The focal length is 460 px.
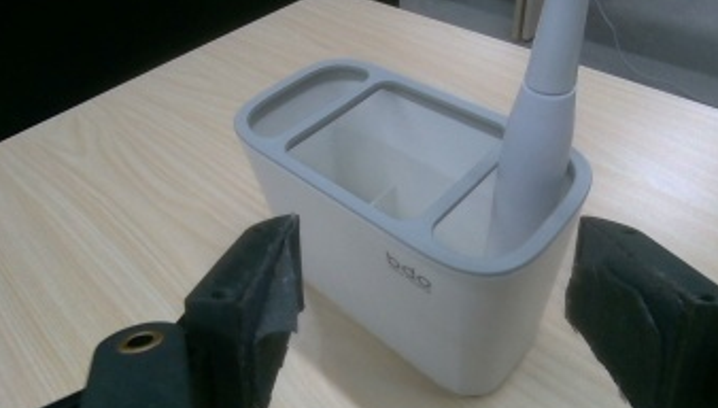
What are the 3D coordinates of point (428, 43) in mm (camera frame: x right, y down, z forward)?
(73, -167, 479)

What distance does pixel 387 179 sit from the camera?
0.283 m

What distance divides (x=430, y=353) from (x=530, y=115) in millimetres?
117

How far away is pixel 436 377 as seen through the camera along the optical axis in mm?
221

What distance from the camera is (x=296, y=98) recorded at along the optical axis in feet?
0.779

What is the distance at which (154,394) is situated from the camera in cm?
5.6

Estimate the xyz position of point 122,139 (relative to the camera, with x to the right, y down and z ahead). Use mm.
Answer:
(-206, -57, 421)

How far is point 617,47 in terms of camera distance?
1.669m

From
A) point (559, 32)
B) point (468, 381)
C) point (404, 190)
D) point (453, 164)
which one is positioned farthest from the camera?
point (404, 190)

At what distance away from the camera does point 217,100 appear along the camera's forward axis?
0.447m

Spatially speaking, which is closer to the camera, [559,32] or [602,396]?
[559,32]

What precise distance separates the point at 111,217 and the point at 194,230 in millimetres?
70

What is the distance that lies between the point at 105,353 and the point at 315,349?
202 mm

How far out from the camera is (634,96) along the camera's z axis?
0.380 metres

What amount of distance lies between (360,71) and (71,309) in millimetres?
231

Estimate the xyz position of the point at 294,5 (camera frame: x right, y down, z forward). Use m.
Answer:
(-0.079, -0.245, 0.581)

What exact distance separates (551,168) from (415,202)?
128mm

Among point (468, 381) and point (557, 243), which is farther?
point (468, 381)

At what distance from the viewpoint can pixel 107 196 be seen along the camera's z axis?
14.52 inches

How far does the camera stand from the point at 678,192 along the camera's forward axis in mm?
299

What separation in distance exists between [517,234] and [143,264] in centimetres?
24.9

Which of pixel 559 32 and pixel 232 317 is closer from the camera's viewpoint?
pixel 232 317

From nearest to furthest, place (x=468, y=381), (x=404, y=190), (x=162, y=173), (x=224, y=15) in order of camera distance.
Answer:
(x=468, y=381)
(x=404, y=190)
(x=162, y=173)
(x=224, y=15)
